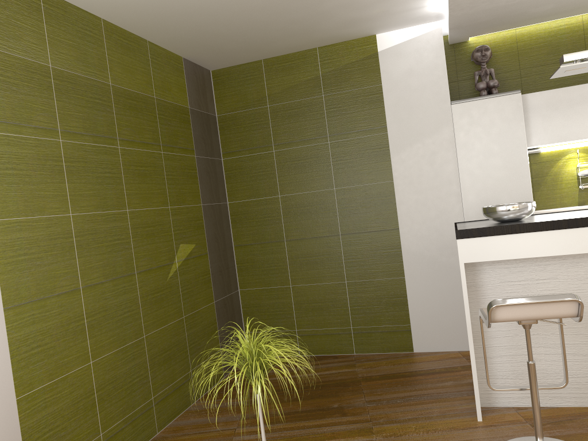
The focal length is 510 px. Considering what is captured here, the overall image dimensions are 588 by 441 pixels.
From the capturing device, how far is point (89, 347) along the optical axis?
287cm

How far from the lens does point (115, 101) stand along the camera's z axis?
3.34 metres

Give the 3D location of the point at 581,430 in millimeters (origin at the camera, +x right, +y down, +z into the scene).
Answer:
(1547, 1131, 2736)

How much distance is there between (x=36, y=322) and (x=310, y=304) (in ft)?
8.47

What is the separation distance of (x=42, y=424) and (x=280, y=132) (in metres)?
3.01

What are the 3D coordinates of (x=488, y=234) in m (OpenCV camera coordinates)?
(1.11, 0.08, 2.91)

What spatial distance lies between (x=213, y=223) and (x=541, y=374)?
2777mm

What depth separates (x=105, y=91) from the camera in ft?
10.7

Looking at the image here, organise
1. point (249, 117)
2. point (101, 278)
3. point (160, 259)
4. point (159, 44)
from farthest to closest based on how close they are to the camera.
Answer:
point (249, 117) > point (159, 44) > point (160, 259) > point (101, 278)

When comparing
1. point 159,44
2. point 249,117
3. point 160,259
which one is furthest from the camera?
point 249,117

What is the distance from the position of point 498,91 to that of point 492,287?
1.92 m

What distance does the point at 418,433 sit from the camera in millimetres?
2939

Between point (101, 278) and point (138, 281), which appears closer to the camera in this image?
point (101, 278)

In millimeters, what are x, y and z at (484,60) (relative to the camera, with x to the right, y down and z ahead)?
(1620, -1361, 4335)

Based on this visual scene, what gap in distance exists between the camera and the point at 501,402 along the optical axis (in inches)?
124

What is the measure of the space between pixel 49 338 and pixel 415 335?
9.68 ft

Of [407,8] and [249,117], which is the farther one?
[249,117]

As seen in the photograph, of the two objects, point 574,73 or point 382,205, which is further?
point 382,205

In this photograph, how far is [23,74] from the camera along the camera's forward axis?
2622 mm

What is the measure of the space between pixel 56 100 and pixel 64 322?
4.00 ft

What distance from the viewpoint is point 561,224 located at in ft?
9.16

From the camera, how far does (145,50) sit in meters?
3.76

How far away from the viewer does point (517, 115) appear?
406 centimetres
